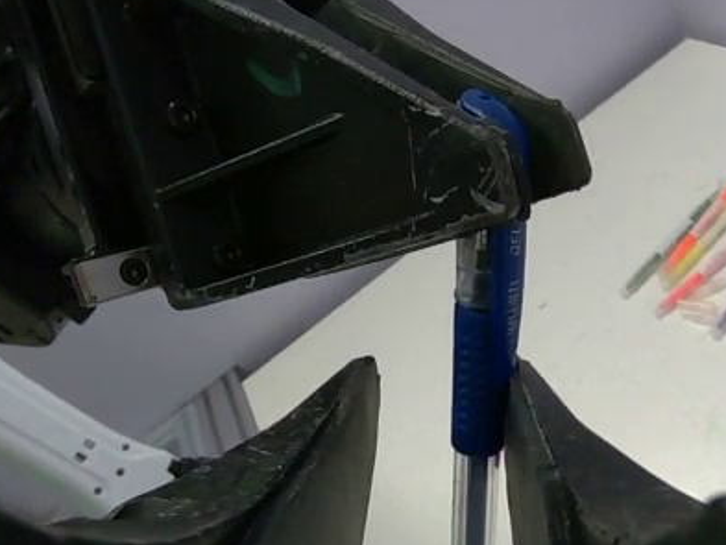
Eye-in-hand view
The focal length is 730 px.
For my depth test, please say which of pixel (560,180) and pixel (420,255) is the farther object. pixel (420,255)
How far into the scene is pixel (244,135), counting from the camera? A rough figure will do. 154 mm
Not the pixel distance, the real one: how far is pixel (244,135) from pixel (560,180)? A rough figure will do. 70 mm
